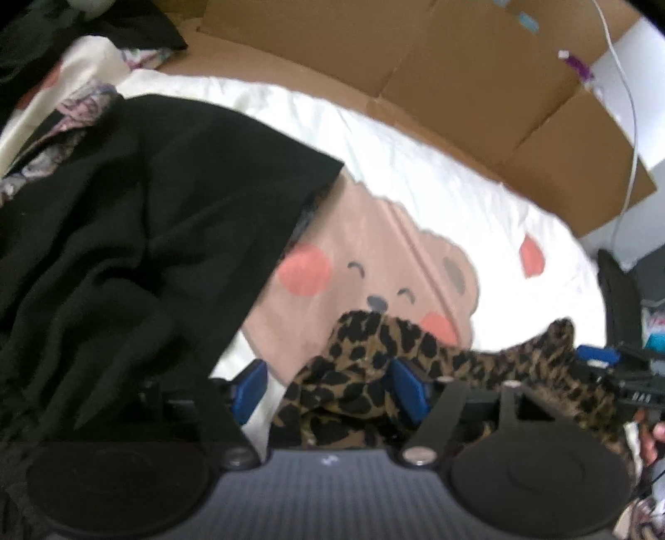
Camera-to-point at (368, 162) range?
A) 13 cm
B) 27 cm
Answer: B
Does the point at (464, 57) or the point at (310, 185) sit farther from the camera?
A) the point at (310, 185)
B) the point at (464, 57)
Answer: B
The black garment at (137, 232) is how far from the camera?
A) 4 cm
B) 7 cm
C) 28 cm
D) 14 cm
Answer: D
